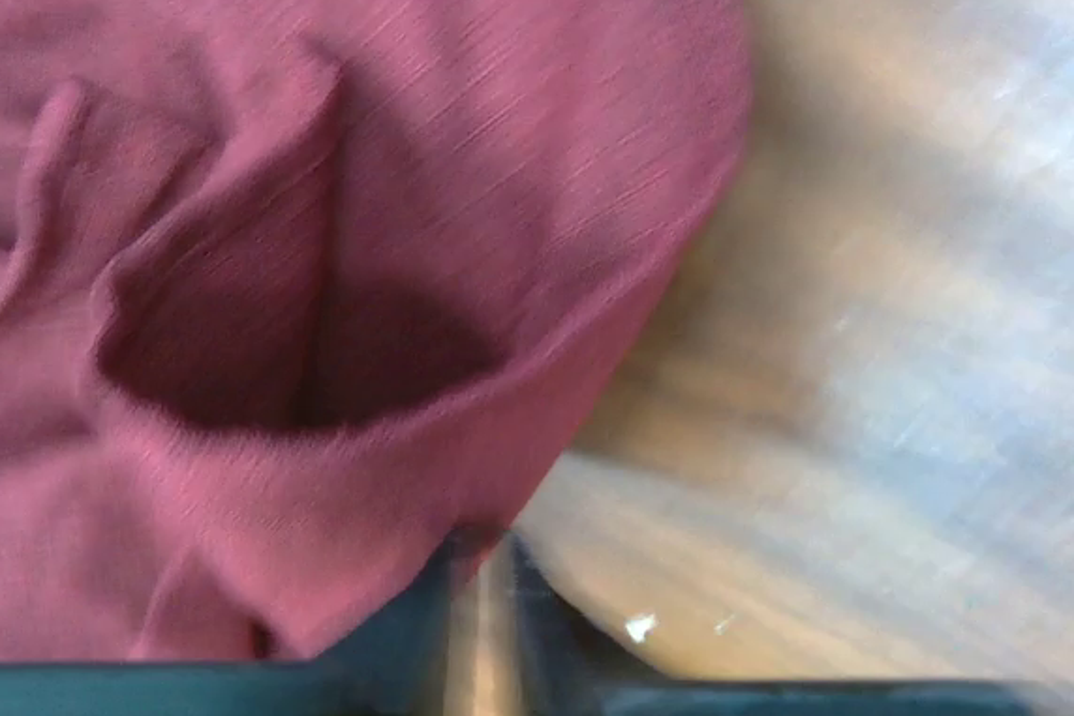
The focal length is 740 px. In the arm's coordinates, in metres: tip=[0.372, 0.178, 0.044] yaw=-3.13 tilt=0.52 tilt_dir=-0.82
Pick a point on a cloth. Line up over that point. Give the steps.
Cloth: at (261, 280)
Where the gripper would land: (481, 540)
Error right in the image ≈ -0.049 m
Error up in the image ≈ 0.047 m
Image right, in the arm's axes = (cos(yaw), sin(yaw)) = (cos(-3.13), sin(-3.13)) = (-1.000, -0.012)
Image up, in the arm's axes = (-sin(yaw), cos(yaw)) = (0.012, -1.000)
Move = error right * image right + error up * image up = -0.049 * (-1.000, -0.012) + 0.047 * (0.012, -1.000) = (0.050, -0.046) m
Goal = tip + move = (0.372, 0.178) + (0.050, -0.046) = (0.422, 0.132) m
Distance to move = sqrt(0.050^2 + (-0.046)^2) = 0.068 m
Lined up to begin with (within 0.02 m)? 0.068 >= 0.02, so no
